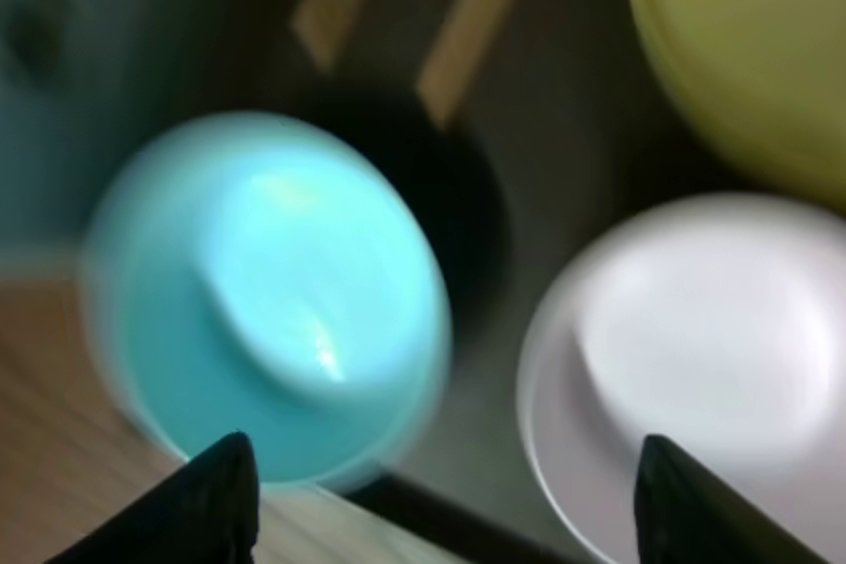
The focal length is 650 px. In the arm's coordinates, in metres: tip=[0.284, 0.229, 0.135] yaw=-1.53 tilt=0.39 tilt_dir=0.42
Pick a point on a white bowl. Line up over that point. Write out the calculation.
White bowl: pixel (739, 335)
Where the gripper would land: (502, 320)
Error right in the image ≈ 0.084 m
Error up in the image ≈ -0.002 m
Image right, in the arm's axes = (cos(yaw), sin(yaw)) = (cos(-1.53), sin(-1.53)) = (0.041, -0.999)
Image up, in the arm's axes = (-sin(yaw), cos(yaw)) = (0.999, 0.041)
Move = error right × image right + error up × image up = 0.084 × (0.041, -0.999) + (-0.002) × (0.999, 0.041) = (0.001, -0.084) m
Target = tip + move = (0.284, 0.229) + (0.001, -0.084) = (0.285, 0.145) m
Distance to move = √(0.001² + (-0.084)²) = 0.084 m
Lined up before the move (within 0.02 m)? 0.084 ≥ 0.02, so no
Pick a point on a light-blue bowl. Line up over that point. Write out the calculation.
Light-blue bowl: pixel (269, 303)
Where the gripper would land: (502, 320)
Error right in the image ≈ -0.093 m
Error up in the image ≈ 0.004 m
Image right, in the arm's axes = (cos(yaw), sin(yaw)) = (cos(-1.53), sin(-1.53)) = (0.041, -0.999)
Image up, in the arm's axes = (-sin(yaw), cos(yaw)) = (0.999, 0.041)
Move = error right × image right + error up × image up = -0.093 × (0.041, -0.999) + 0.004 × (0.999, 0.041) = (0.000, 0.093) m
Target = tip + move = (0.284, 0.229) + (0.000, 0.093) = (0.284, 0.322) m
Distance to move = √(0.000² + 0.093²) = 0.093 m
Lined up before the move (within 0.02 m)? 0.093 ≥ 0.02, so no
